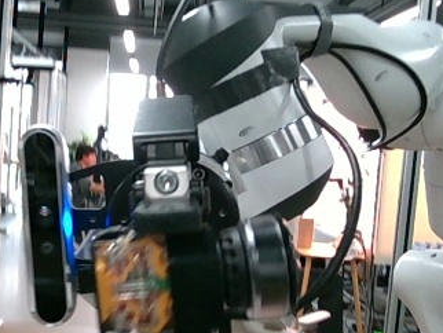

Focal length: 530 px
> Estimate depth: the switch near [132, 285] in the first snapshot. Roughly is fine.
23 centimeters
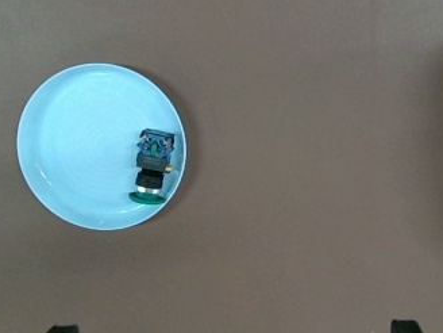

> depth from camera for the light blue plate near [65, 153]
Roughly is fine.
58 centimeters
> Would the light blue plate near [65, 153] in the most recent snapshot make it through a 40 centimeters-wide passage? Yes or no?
yes
